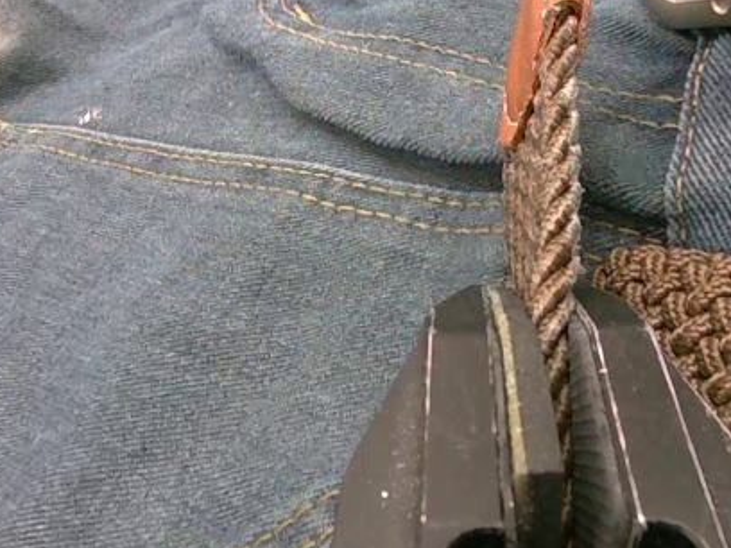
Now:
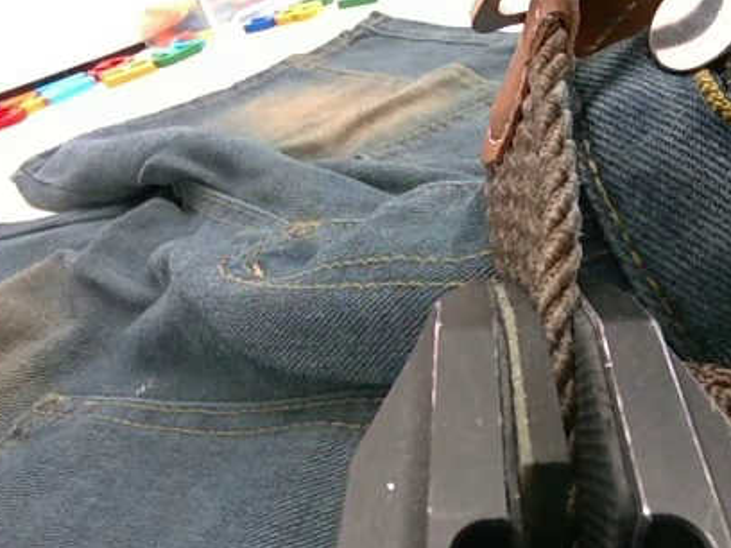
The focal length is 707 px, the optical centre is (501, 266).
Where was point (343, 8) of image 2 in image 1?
out of view
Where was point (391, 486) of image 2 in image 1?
on the gripper
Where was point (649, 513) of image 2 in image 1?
on the gripper
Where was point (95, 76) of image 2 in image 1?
out of view
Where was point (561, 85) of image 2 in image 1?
moved
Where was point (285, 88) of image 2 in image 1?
out of view
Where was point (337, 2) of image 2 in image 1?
out of view
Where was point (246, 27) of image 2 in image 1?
out of view
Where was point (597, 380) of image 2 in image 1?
on the gripper
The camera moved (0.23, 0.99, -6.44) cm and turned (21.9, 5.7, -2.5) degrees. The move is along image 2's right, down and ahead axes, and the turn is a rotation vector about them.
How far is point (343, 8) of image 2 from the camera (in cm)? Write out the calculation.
Match in image 1: out of view, so can't triangulate
Estimated depth ≈ 67.1 cm
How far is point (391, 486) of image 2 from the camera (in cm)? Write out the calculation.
Match in image 1: it moves with the camera, so can't triangulate
Estimated depth ≈ 6.1 cm
